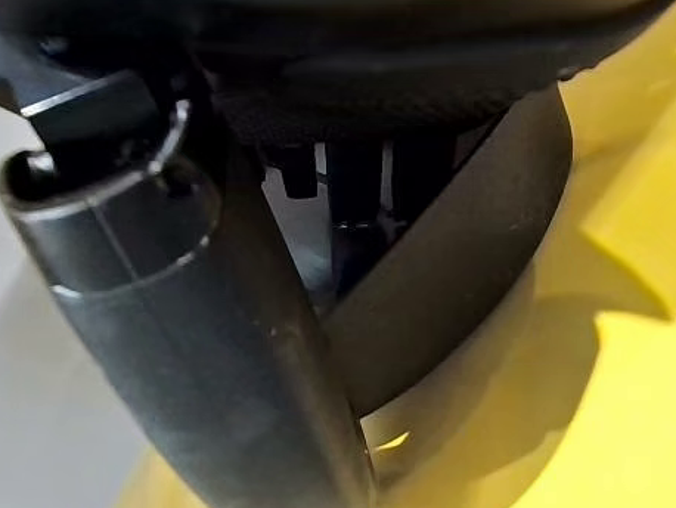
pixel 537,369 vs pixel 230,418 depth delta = 32 millimetres
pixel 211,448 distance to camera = 66 millimetres
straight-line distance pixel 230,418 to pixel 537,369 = 68 millimetres
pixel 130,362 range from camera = 58 millimetres
